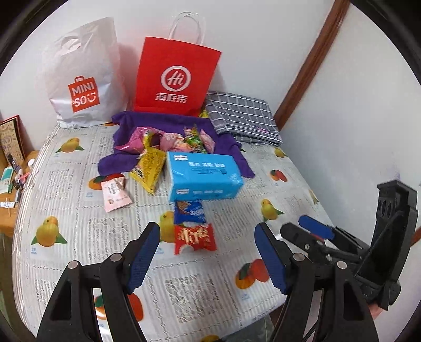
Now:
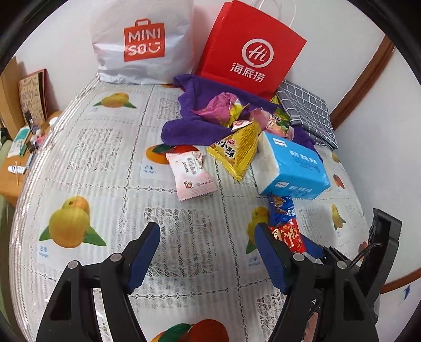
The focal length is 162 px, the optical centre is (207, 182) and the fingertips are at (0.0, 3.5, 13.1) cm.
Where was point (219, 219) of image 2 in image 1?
[133, 223]
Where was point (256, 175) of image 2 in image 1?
[167, 186]
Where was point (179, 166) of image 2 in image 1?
[106, 189]
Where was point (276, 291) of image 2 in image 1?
[184, 276]
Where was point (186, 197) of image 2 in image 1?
[109, 209]
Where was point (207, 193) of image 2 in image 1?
[124, 205]
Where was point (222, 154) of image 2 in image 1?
[137, 176]
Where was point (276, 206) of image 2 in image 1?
[181, 209]
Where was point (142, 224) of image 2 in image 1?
[86, 229]
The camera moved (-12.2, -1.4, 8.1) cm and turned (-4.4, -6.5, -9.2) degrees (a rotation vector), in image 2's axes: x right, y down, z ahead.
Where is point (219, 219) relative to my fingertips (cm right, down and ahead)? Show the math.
Match in image 1: (133, 223)
Lens distortion: too large to triangulate
Estimated depth ≈ 19.4 cm
Right of the camera = (x - centre x) * depth / focal length = (219 - 207) * 19.4 / 162 = 1.4 cm
Down from the camera = (y - centre y) * depth / focal length = (219 - 182) * 19.4 / 162 = 4.4 cm
Offset = (right, down, depth) - fingertips = (1.4, 4.4, 19.4) - (0.0, 3.5, 13.1) = (1.4, 0.9, 6.3) cm
Is that point where the fingertips would close? no
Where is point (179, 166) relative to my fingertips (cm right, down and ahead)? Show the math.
Match in image 1: (106, 189)
Lens distortion: too large to triangulate
Estimated depth ≈ 20.1 cm
Right of the camera = (x - centre x) * depth / focal length = (179 - 207) * 20.1 / 162 = -3.5 cm
Down from the camera = (y - centre y) * depth / focal length = (166 - 182) * 20.1 / 162 = -2.0 cm
Offset = (right, down, depth) - fingertips = (-3.5, -2.0, 20.1) - (0.0, 3.5, 13.1) = (-3.5, -5.5, 7.0) cm
Is that point where the fingertips would close? no
